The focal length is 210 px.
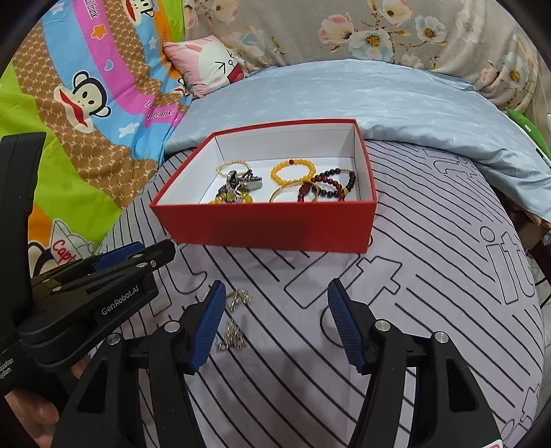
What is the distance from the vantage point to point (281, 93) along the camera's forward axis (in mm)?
517

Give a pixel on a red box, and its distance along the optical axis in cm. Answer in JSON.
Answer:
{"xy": [269, 225], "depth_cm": 18.9}

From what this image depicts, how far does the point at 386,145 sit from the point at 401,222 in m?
0.182

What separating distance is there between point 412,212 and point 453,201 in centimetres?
7.6

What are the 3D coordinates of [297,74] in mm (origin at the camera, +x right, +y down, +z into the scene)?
(87, -647, 705)

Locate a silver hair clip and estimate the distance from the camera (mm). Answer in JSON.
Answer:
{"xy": [247, 182], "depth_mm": 281}

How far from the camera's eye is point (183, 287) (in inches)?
8.25

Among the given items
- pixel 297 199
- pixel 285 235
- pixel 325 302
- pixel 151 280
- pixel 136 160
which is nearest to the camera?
pixel 151 280

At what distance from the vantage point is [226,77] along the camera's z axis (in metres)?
0.787

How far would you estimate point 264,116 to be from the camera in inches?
15.80

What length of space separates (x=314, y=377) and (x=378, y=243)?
0.140 metres

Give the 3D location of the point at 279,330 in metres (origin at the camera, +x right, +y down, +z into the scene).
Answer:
(0.002, 0.082, 0.166)

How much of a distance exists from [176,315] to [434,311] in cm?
24.6

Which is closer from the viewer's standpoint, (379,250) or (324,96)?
(379,250)

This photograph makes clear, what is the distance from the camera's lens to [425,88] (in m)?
0.499

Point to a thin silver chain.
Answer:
[234, 337]

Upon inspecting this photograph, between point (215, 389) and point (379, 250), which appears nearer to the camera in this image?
point (215, 389)

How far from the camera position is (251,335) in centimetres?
16.7

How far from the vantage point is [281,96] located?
19.42 inches

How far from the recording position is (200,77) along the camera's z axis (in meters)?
0.706
